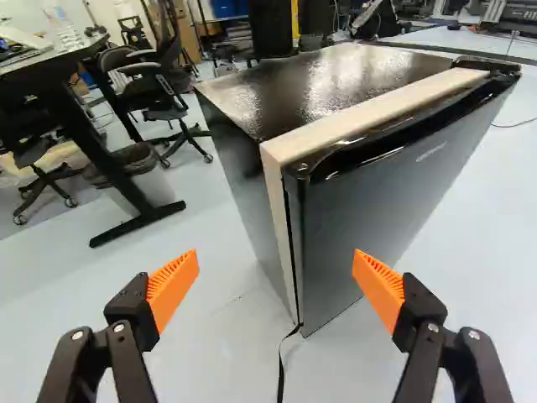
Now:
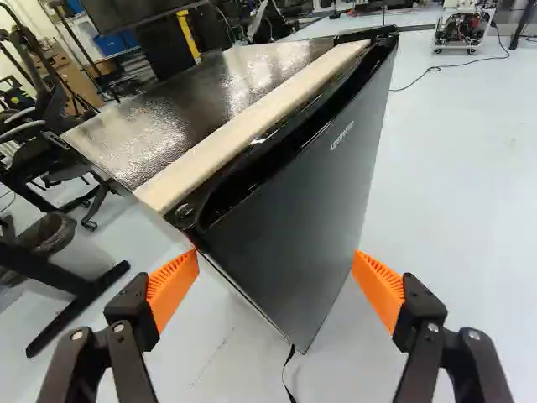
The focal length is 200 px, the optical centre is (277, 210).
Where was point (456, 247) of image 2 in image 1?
[498, 309]
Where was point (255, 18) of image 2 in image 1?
[366, 11]
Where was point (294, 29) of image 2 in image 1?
[404, 31]
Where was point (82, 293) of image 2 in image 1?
[144, 214]
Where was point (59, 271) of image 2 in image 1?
[135, 190]
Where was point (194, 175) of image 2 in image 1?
[308, 145]
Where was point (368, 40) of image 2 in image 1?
[487, 72]
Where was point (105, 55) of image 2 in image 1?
[215, 17]
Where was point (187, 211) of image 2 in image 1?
[300, 168]
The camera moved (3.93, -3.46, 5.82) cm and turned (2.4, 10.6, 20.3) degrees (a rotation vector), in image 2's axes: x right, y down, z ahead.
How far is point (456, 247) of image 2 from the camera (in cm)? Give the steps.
In image 1: (498, 309)
Lens distortion: too large to triangulate
Depth by eye ≈ 85.5 cm
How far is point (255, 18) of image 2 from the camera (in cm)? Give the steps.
In image 1: (366, 11)
Lens distortion: too large to triangulate
Depth by eye ≈ 413.6 cm
